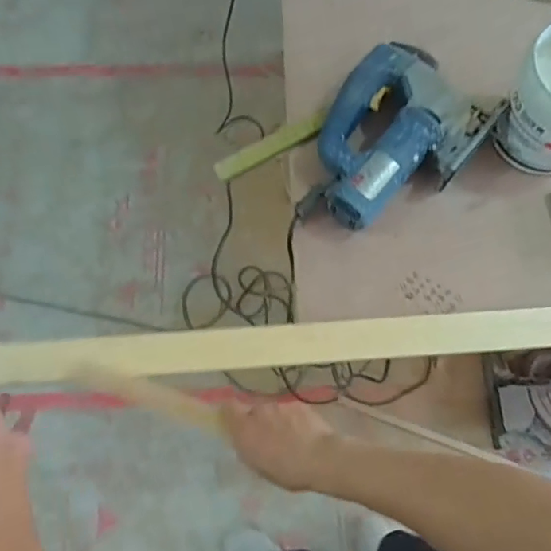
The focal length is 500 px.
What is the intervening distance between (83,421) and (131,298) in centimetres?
35.4

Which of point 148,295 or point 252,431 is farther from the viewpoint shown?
point 148,295

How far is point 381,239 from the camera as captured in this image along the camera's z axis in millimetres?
694

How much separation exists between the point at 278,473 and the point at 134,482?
3.003 feet

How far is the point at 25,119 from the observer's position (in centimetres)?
155.0

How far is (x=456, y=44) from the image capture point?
3.328 feet

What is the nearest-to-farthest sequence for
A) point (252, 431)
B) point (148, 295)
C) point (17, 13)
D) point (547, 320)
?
1. point (252, 431)
2. point (547, 320)
3. point (148, 295)
4. point (17, 13)

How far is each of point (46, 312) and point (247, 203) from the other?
0.653 m

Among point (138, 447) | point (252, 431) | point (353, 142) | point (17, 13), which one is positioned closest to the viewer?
point (252, 431)

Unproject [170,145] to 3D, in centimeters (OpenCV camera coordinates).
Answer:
(-32.2, -40.0, 154.6)

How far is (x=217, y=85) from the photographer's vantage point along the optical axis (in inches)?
59.53

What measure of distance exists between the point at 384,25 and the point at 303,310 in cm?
71.2

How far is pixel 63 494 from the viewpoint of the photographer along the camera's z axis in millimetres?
1222

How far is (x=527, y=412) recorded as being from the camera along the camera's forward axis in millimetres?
1311

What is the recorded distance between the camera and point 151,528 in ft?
4.064

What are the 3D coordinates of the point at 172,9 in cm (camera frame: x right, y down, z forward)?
(-35.5, -91.4, 173.4)

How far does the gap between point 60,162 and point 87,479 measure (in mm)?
922

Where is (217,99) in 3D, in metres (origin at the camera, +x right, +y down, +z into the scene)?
(-0.173, -0.527, 1.513)

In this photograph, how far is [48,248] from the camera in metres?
1.454

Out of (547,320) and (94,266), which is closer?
(547,320)

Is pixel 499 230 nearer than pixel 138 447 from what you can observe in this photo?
Yes

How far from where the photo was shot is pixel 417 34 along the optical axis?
103.8 centimetres

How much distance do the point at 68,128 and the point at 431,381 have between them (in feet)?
4.324
